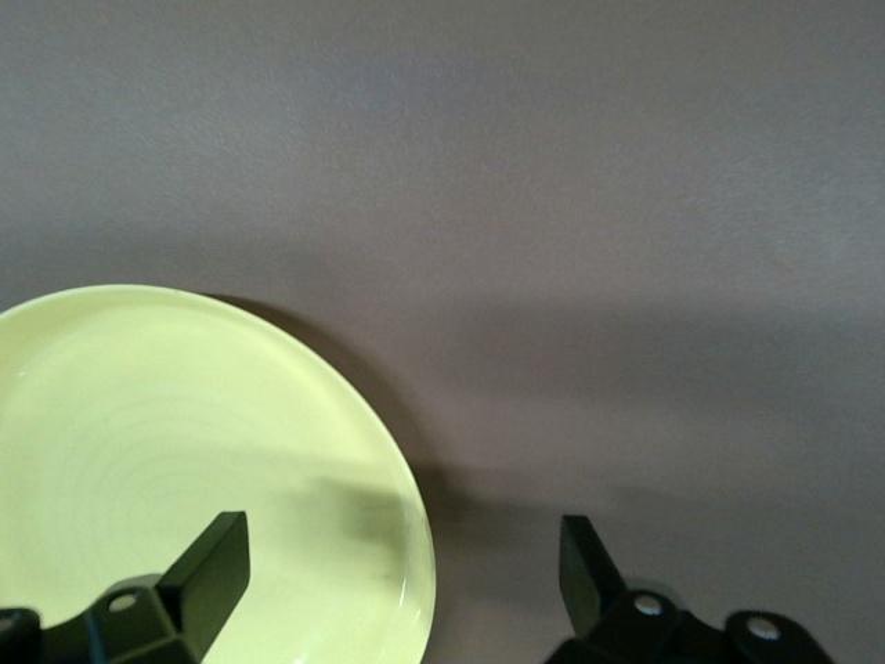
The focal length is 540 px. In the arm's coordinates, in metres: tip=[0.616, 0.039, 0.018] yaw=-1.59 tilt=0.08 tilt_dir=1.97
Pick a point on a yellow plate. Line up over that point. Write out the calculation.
Yellow plate: pixel (161, 408)
Spot straight below the gripper: (414, 516)
Offset right in the image ≈ -0.088 m
Offset up in the image ≈ 0.032 m
Image right, in the arm's axes = (cos(yaw), sin(yaw)) = (cos(-1.59), sin(-1.59)) = (-0.019, -1.000)
Image up, in the arm's axes = (-sin(yaw), cos(yaw)) = (1.000, -0.019)
Move = offset right × image right + offset up × image up = -0.088 × (-0.019, -1.000) + 0.032 × (1.000, -0.019) = (0.034, 0.087) m
Goal = tip + move = (0.616, 0.039) + (0.034, 0.087) = (0.650, 0.126) m
Length of the move = √(0.034² + 0.087²) = 0.093 m
Lined up to begin with (within 0.02 m)? 0.093 ≥ 0.02, so no
